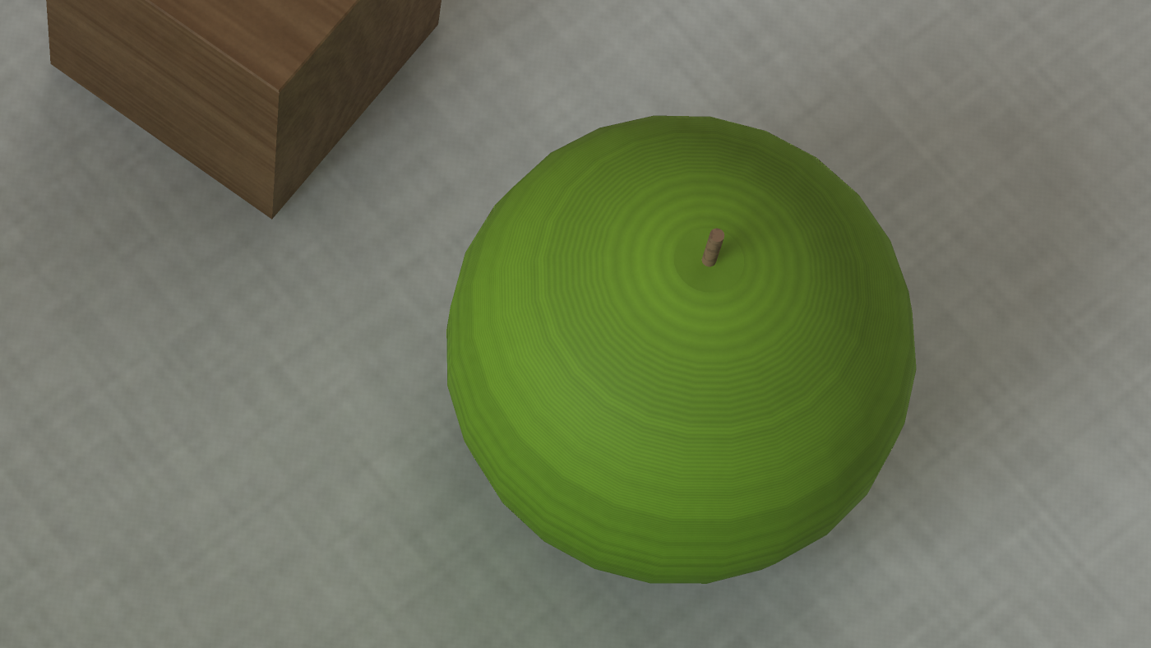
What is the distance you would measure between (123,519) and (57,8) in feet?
0.32

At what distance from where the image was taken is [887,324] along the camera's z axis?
2.091 ft

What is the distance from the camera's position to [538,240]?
2.075 feet

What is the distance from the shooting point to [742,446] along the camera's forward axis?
62.2 centimetres

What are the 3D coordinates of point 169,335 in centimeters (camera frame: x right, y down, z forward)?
(-7.7, 0.2, 69.2)

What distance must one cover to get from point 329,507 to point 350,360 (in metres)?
0.03

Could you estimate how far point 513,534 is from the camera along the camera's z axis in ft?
2.24

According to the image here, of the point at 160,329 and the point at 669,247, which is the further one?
the point at 160,329

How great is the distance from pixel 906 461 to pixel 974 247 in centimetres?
4.8

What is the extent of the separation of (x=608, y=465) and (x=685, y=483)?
1.3 cm

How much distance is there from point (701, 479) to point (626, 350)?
2.6cm

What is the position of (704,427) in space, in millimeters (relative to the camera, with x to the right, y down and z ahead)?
(22, 17, 620)

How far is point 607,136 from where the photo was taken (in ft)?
2.12

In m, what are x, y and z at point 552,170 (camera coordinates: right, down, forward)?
(-0.004, -0.027, 0.644)

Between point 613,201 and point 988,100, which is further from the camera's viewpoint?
point 988,100

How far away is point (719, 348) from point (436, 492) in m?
0.09

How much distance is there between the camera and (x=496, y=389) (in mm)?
633

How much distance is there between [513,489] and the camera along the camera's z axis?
64.3 centimetres

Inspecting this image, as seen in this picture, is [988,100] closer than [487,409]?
No

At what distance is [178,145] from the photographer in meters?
0.70

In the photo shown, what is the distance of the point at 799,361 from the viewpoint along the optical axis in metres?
0.62
